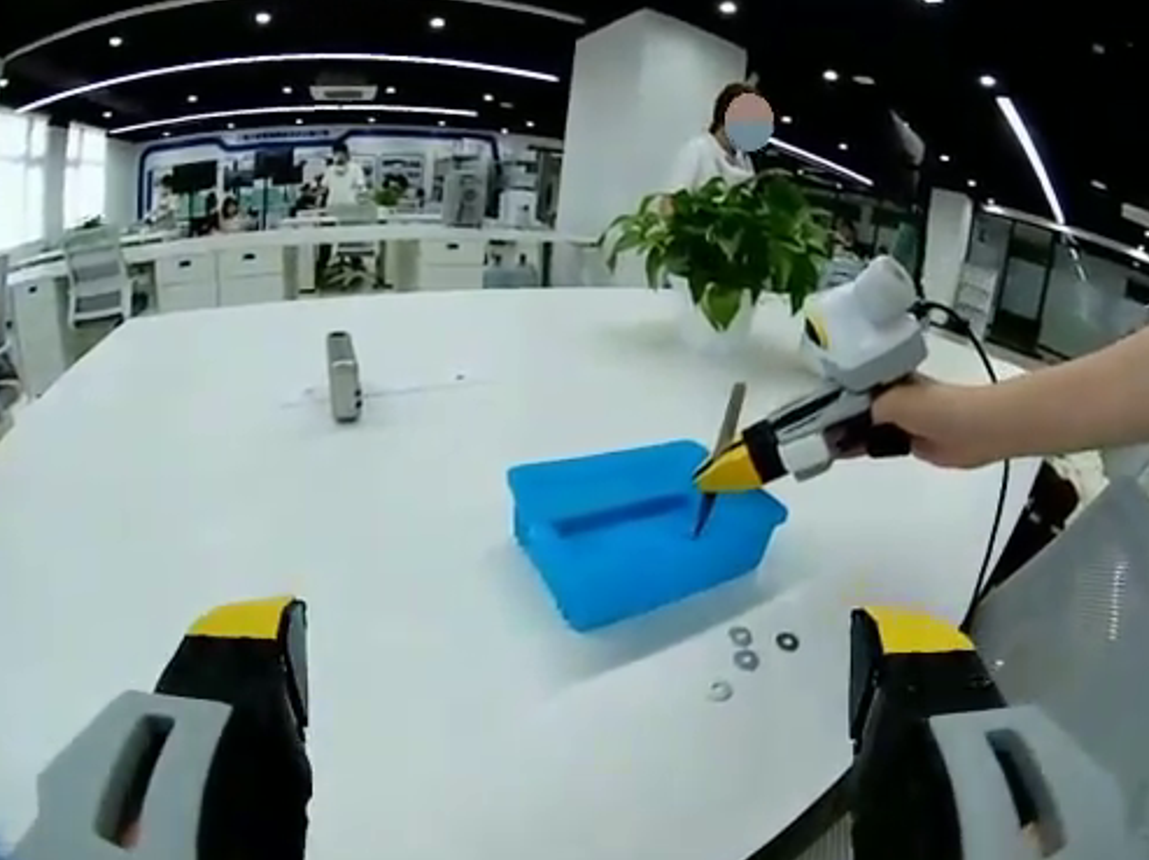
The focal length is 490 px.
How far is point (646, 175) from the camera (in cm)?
285.5
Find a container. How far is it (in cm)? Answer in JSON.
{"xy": [607, 523], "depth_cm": 36.4}
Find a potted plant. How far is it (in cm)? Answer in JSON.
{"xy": [721, 243], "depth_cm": 68.1}
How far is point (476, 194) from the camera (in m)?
3.212
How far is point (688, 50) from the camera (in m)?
2.678
